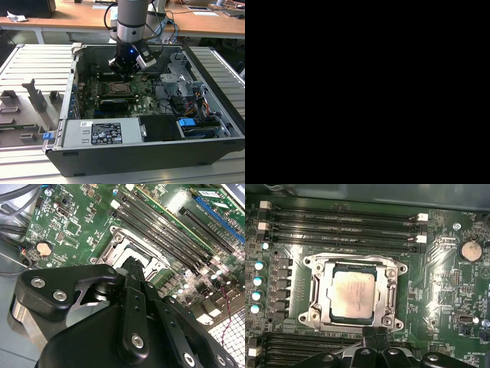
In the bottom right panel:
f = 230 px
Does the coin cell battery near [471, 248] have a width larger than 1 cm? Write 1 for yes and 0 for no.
1
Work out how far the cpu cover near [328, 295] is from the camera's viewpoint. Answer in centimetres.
21.7 cm
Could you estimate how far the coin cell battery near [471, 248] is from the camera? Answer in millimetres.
222 mm
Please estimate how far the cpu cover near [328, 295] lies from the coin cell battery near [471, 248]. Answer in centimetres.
14.6 cm
